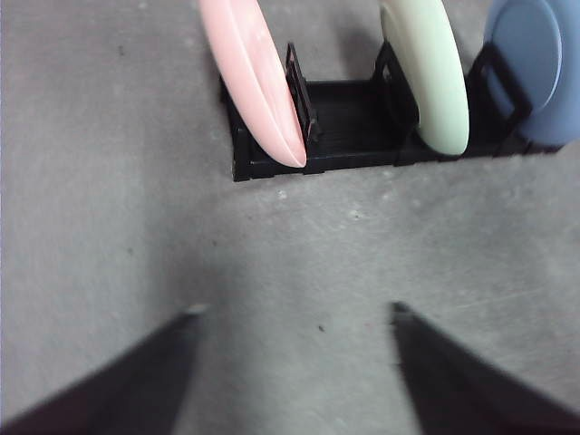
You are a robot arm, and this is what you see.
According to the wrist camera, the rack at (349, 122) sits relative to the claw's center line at 1 centimeter up.
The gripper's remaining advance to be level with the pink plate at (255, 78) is 19 centimeters.
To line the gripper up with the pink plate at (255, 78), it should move 3 centimeters left and 6 centimeters up.
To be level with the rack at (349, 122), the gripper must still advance 37 centimeters.
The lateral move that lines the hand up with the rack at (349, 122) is 6 centimeters right.
